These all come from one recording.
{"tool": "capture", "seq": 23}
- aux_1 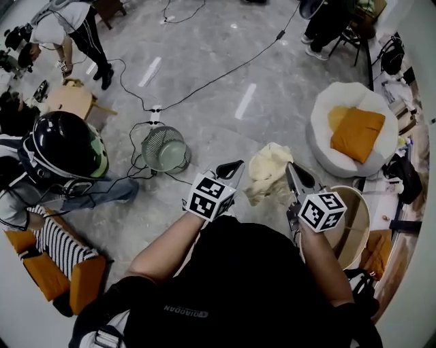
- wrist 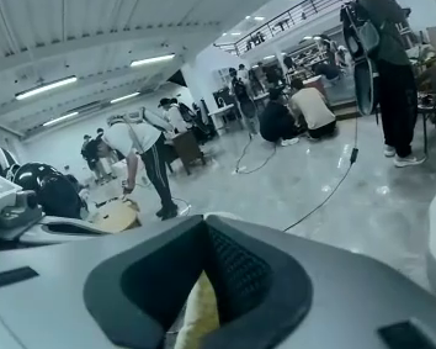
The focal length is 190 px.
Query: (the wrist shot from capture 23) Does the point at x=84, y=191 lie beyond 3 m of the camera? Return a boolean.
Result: false
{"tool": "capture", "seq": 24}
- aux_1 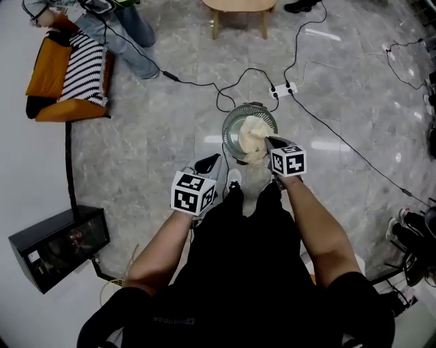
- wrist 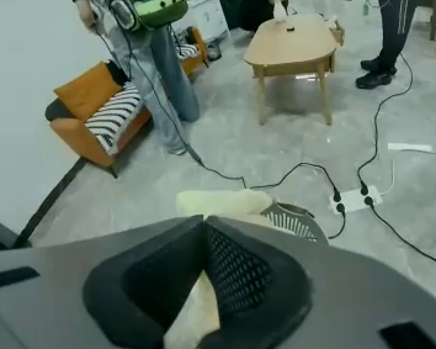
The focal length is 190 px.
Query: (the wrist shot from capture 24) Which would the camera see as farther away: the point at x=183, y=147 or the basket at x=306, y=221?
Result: the point at x=183, y=147
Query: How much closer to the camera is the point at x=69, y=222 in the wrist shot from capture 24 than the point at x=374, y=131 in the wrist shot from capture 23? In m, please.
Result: 0.70 m
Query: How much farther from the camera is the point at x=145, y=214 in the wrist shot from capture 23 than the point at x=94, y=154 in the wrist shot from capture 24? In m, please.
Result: 1.39 m
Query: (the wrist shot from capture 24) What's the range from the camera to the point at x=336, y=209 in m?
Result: ~0.74 m
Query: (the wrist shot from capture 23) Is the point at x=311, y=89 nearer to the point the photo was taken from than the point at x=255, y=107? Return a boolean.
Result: true
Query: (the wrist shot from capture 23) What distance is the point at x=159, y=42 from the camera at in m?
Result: ~3.43 m
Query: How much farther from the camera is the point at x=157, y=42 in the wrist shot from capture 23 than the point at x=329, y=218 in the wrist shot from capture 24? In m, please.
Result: 2.63 m
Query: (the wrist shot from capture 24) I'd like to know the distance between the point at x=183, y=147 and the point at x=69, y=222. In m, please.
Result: ~1.09 m
